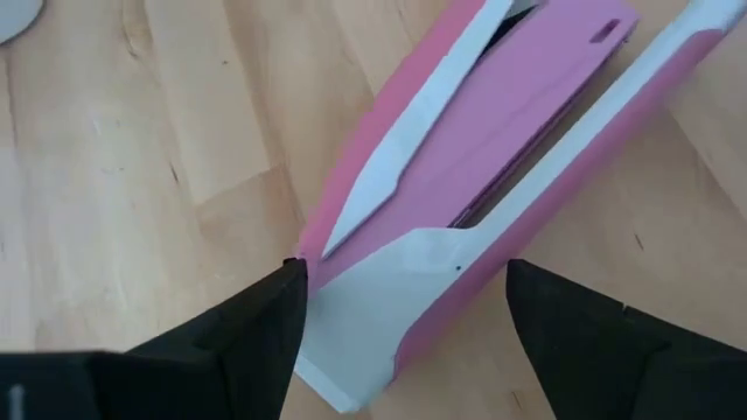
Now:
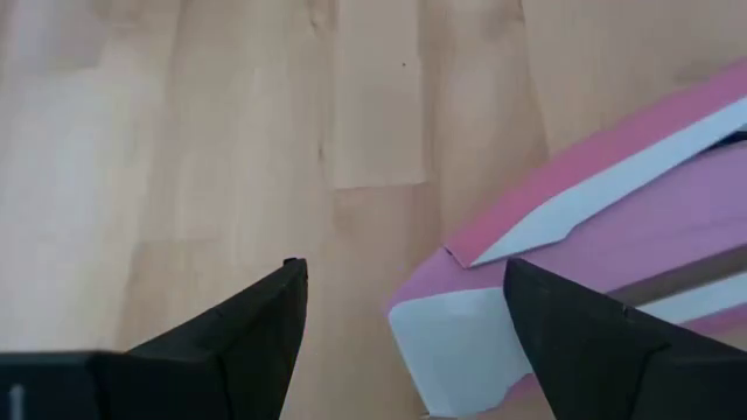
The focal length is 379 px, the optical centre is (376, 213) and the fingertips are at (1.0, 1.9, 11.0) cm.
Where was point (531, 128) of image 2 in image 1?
[353, 80]
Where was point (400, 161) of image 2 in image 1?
[245, 156]
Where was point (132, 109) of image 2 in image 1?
out of view
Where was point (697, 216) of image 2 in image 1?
[495, 120]
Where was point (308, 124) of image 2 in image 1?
[155, 152]
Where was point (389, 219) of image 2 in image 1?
[250, 214]
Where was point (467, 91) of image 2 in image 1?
[288, 67]
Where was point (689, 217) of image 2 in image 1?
[488, 124]
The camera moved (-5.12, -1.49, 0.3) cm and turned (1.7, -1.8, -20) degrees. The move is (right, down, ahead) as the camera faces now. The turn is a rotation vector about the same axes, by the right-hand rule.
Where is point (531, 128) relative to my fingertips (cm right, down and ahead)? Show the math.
Same point in image 1: (353, 80)
Lens distortion: small
Corrected for the turn = (353, 80) rotated by (-1.7, 1.8, 20) degrees = (409, 94)
Disparity in x = 409 - 531 = -122 px
Pixels from centre = 409 - 376 = 33 px
Depth = (focal length * move right - pixels from centre * move ahead) / disparity = (379 * (-5.12) - 33 * 0.3) / (-122) = (-1940.48 - 9.9) / (-122) = -1950.38 / (-122) = 16.0 cm
Right of the camera = (x - centre x) * depth / focal length = (531 - 376) * 16.0 / 379 = 6.5 cm
Down from the camera = (y - centre y) * depth / focal length = (128 - 213) * 16.0 / 379 = -3.6 cm
Offset = (right, down, depth) - fingertips = (6.5, -3.6, 16.0) - (1.0, 1.9, 11.0) = (5.5, -5.5, 5.0) cm
Would the fingertips close on that exact spot? no
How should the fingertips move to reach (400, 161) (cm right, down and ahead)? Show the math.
Same point in image 1: (245, 156)
Lens distortion: small
Corrected for the turn = (245, 156) rotated by (-1.7, 1.8, 20) degrees = (284, 129)
Disparity in x = 284 - 400 = -116 px
Pixels from centre = 284 - 376 = -92 px
Depth = (focal length * move right - pixels from centre * move ahead) / disparity = (379 * (-5.12) - (-92) * 0.3) / (-116) = (-1940.48 - (-27.6)) / (-116) = -1912.88 / (-116) = 16.5 cm
Right of the camera = (x - centre x) * depth / focal length = (400 - 376) * 16.5 / 379 = 1.0 cm
Down from the camera = (y - centre y) * depth / focal length = (161 - 213) * 16.5 / 379 = -2.3 cm
Offset = (right, down, depth) - fingertips = (1.0, -2.3, 16.5) - (1.0, 1.9, 11.0) = (0.0, -4.2, 5.5) cm
Would the fingertips close on that exact spot? no
